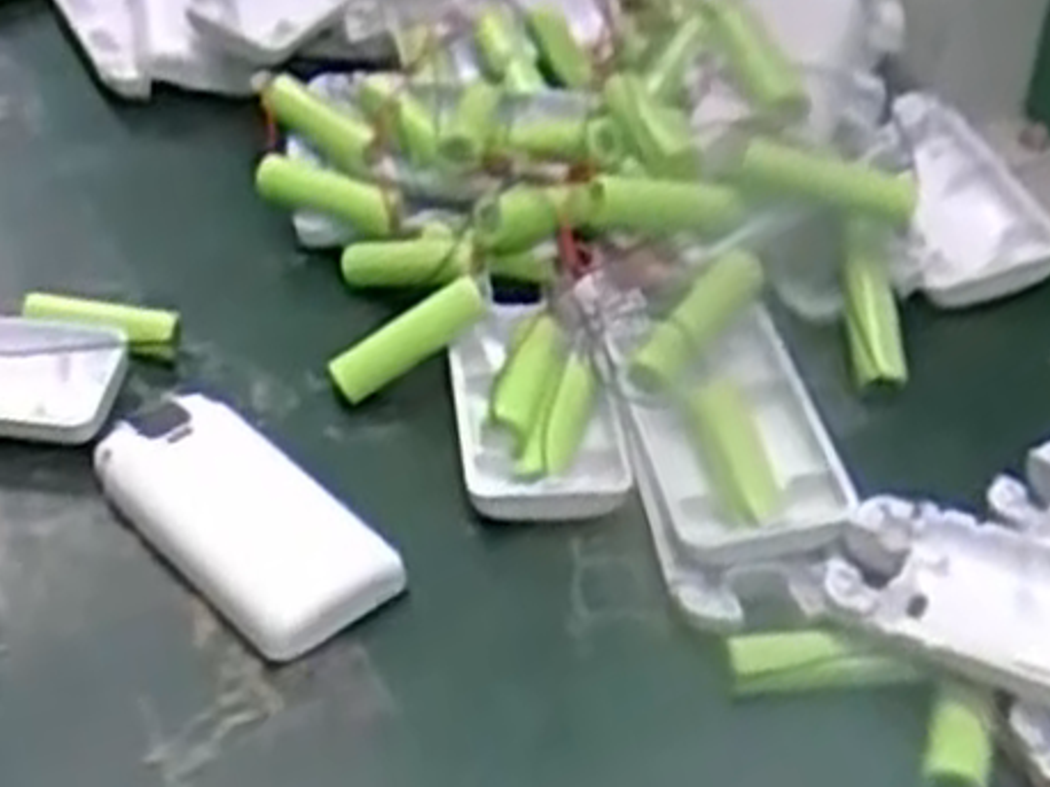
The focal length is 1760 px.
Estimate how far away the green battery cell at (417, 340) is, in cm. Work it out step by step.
Endpoints: (335, 389), (488, 288)
Real size ≈ 5.2 cm
Apparent size = √((488 - 335)² + (389 - 288)²) = 183 px
Depth = focal length × real size / apparent size = 1760 × 5.2 / 183 = 50.0 cm
